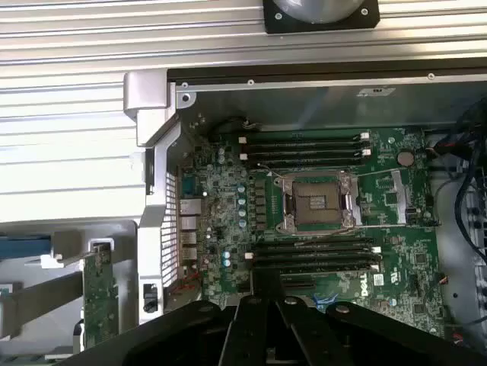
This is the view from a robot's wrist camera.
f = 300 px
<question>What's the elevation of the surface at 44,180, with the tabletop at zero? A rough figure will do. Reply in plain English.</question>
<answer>Its height is 0 cm.</answer>
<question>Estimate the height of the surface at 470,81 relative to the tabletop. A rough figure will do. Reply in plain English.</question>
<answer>It's 16 cm up.</answer>
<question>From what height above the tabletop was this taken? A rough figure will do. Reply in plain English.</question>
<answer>It's 38 cm up.</answer>
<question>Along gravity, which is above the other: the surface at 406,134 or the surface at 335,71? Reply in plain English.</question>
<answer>The surface at 335,71 is higher.</answer>
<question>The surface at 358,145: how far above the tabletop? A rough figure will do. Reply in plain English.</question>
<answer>Its height is 2 cm.</answer>
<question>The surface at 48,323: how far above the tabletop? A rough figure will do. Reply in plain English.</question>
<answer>Its height is 0 cm.</answer>
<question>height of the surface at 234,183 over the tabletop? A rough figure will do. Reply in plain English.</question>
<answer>It's 2 cm up.</answer>
